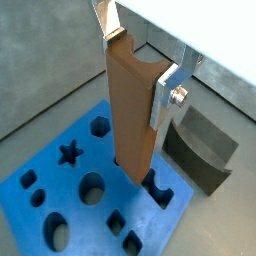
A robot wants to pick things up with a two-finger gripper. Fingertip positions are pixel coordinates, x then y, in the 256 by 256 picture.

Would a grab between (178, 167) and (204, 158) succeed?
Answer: Yes

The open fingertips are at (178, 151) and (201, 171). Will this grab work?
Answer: No

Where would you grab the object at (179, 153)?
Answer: [[209, 158], [226, 198]]

